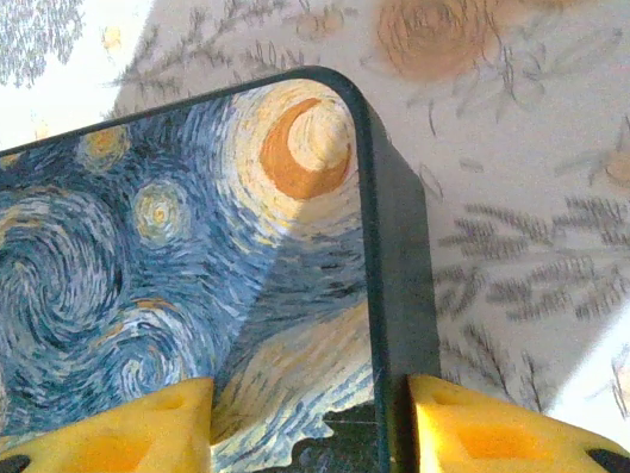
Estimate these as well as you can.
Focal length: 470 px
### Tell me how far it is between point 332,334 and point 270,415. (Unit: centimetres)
2.0 cm

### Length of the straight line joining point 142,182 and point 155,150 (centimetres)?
0.8 cm

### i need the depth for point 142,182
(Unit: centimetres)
10.4 cm

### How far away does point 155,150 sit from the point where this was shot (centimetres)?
10.3 cm

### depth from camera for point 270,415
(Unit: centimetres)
8.8 cm

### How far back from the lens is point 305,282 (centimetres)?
8.8 cm

